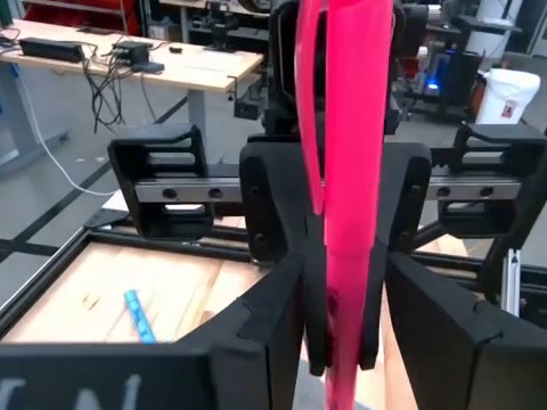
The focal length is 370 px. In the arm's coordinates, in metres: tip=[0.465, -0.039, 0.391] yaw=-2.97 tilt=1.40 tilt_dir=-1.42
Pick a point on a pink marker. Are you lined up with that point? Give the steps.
Pink marker: pixel (348, 87)
Going straight down, the gripper lands: below the picture
Offset right in the picture ≈ -0.011 m
Offset up in the picture ≈ -0.016 m (measured in the arm's xy plane; from this camera angle, the point appears above the landing spot)
Picture right, in the arm's axes = (cos(yaw), sin(yaw)) = (cos(-2.97), sin(-2.97)) = (-0.985, -0.171)
Picture up, in the arm's axes = (-sin(yaw), cos(yaw)) = (0.171, -0.985)
Move = offset right · picture right + offset up · picture up = -0.011 · (-0.985, -0.171) + (-0.016) · (0.171, -0.985) = (0.008, 0.018) m
Target = tip + move = (0.465, -0.039) + (0.008, 0.018) = (0.473, -0.021) m
Length of the move = √(0.008² + 0.018²) = 0.01970 m
Lined up (within 0.02 m)? 0.01970 < 0.02, so yes
